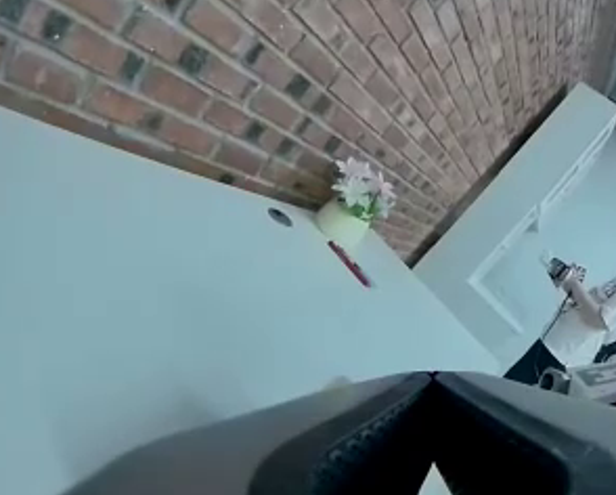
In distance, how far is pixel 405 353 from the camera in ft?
1.72

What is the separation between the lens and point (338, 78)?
1.893ft

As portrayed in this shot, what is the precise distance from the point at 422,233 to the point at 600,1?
1.32 metres

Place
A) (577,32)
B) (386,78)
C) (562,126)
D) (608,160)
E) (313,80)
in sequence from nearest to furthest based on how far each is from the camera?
(313,80), (386,78), (577,32), (562,126), (608,160)

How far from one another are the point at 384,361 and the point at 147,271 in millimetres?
342

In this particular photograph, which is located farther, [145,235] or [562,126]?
[562,126]

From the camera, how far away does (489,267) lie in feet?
4.43

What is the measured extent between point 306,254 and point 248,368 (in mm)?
296

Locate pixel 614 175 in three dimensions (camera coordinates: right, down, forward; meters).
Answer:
(2.279, -0.537, 1.591)

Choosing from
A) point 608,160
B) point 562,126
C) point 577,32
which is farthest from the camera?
point 608,160

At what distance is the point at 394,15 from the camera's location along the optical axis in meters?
0.51

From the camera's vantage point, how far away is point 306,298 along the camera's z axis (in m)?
0.50

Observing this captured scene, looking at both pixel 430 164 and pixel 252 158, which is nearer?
pixel 252 158

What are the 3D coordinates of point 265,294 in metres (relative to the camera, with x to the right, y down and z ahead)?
(-0.059, 0.063, 0.452)

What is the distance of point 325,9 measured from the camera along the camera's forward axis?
0.46 metres

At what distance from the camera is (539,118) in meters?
1.16

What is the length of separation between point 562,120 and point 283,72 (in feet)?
4.22

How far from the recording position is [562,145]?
3.361 ft

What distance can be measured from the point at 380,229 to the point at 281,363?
831 mm

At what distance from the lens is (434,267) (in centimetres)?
139.6

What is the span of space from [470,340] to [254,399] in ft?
2.07

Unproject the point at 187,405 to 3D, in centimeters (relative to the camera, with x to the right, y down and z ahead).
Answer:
(-10.8, 13.1, 27.3)

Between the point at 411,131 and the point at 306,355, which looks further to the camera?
the point at 411,131
